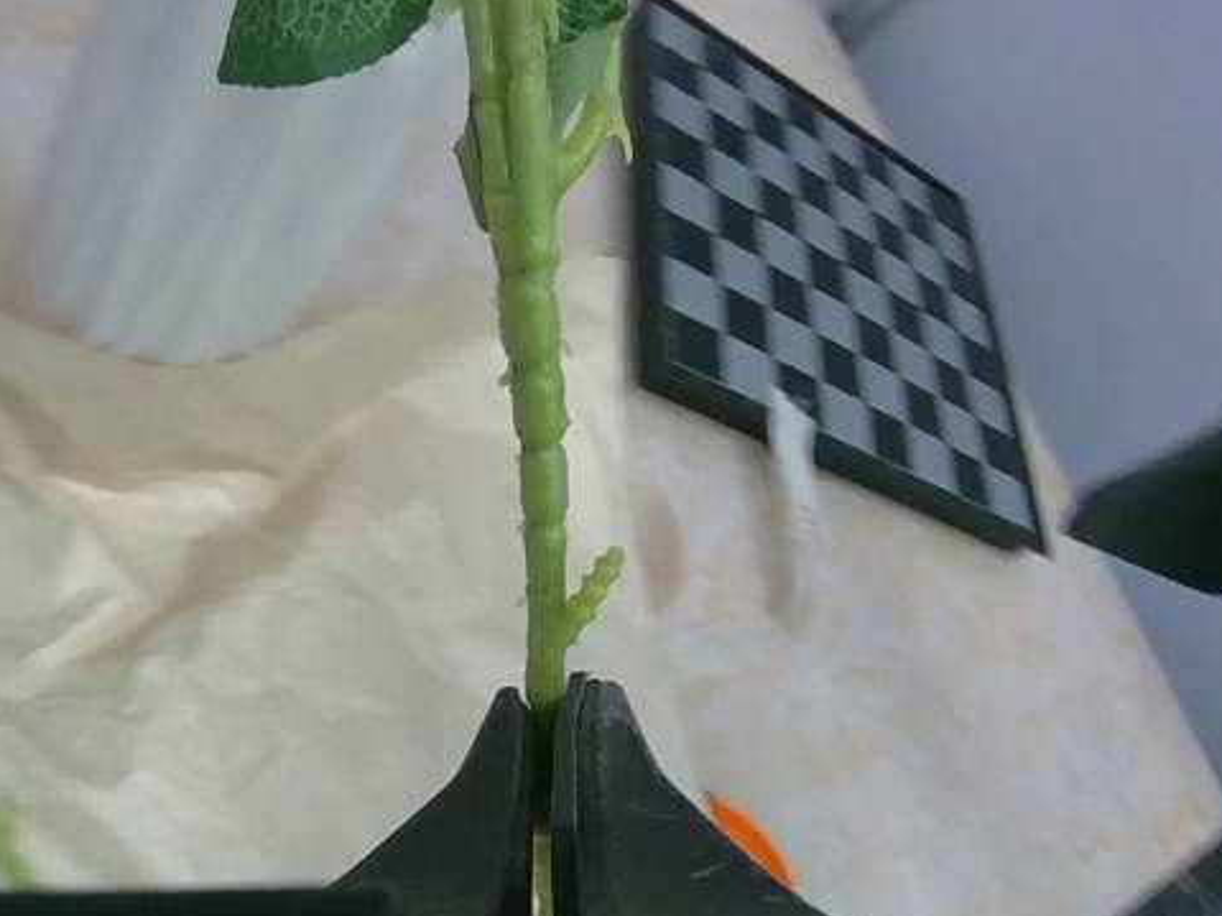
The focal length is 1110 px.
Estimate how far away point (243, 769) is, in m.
0.34
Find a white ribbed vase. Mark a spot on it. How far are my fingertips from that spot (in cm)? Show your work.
Where the fingertips would meet: pixel (564, 710), depth ≈ 14.9 cm
White ribbed vase: pixel (210, 184), depth ≈ 26.8 cm
Forward = object depth − fingertip depth = 26.8 − 14.9 = 11.9 cm
Right of the fingertips ≈ -8.6 cm
Down from the fingertips ≈ -11.2 cm
Straight-line distance = √(forward² + right² + down²) = √(11.9² + (-8.6)² + (-11.2)²) = 18.5 cm
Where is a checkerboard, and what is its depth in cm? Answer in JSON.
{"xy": [812, 297], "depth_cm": 64.7}
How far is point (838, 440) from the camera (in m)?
0.60
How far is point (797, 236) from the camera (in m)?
0.67
